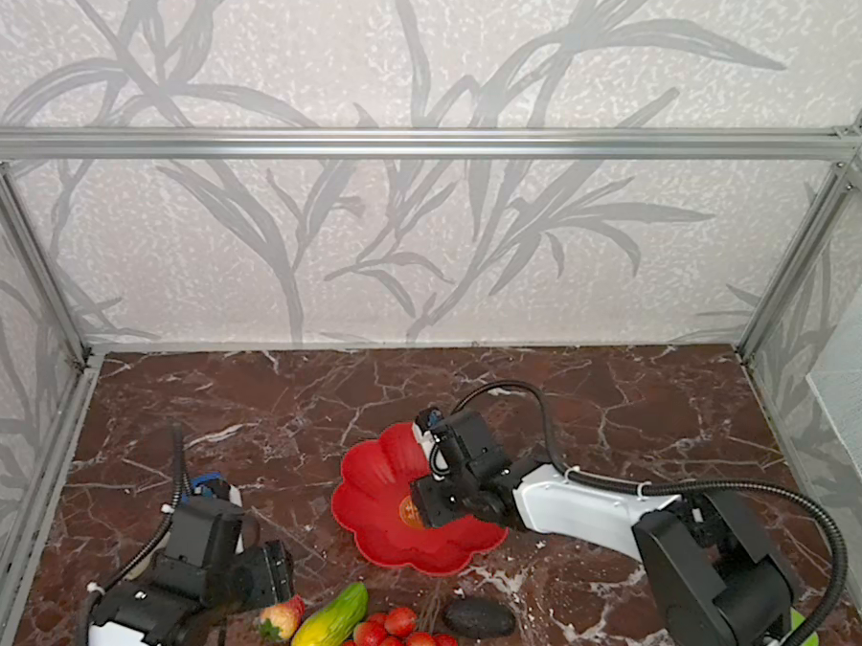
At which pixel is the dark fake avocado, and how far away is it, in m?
(473, 618), 0.874 m
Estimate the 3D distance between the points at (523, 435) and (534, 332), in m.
0.23
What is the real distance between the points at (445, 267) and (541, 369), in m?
0.24
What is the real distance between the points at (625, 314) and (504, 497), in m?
0.63
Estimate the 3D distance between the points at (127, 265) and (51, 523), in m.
0.42
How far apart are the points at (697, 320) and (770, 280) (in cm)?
12.8
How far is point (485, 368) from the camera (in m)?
1.22
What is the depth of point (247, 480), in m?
1.06
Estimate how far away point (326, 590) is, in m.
0.95
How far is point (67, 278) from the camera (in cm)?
115.4
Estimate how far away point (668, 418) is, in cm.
115.1
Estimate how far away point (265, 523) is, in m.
1.02
